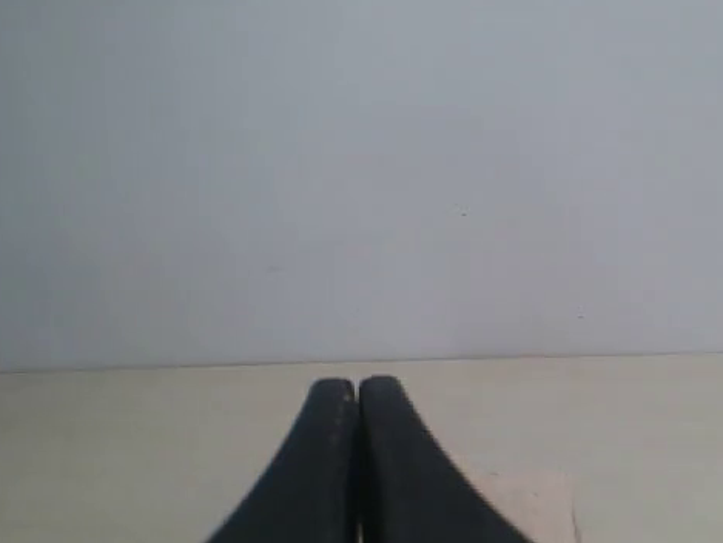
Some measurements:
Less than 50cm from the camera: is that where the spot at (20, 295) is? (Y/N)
N

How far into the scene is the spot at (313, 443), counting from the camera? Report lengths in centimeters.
10

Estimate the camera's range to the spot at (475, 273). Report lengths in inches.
31

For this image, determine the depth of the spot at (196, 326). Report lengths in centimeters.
94

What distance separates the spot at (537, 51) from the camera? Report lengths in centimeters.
66

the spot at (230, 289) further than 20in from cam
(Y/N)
Y

